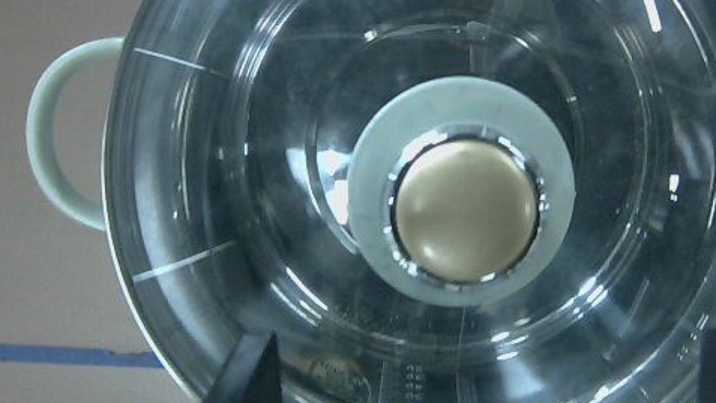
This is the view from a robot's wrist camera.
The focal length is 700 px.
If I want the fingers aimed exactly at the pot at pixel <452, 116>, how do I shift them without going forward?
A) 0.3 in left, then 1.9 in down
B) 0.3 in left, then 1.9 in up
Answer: B
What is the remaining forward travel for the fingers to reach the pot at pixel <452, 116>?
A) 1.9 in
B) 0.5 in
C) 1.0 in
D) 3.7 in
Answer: A
